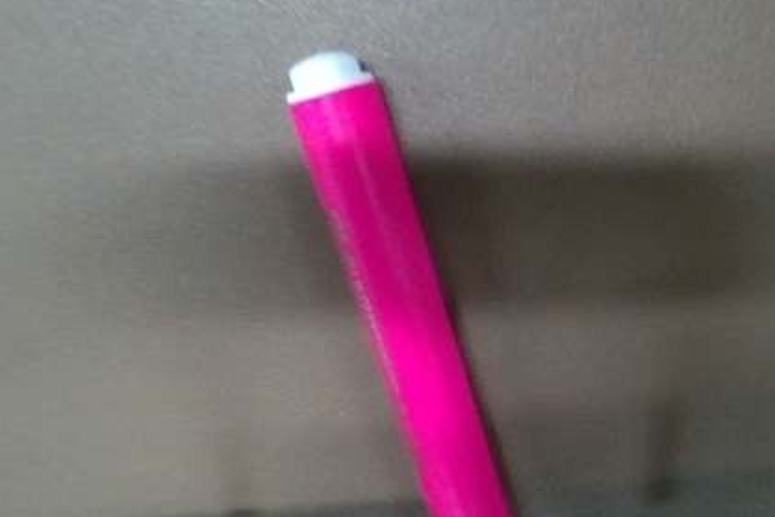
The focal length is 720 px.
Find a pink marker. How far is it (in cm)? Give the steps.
Position in the image: (405, 362)
Edges: (387, 383), (463, 358)
Size in the image = √((463 - 387)² + (383 - 358)²) = 80 px
Real size ≈ 1.5 cm
Depth = focal length · real size / size in the image = 720 · 1.5 / 80 = 13.5 cm
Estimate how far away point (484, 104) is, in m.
0.134
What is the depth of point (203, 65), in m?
0.129
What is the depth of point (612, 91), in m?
0.135
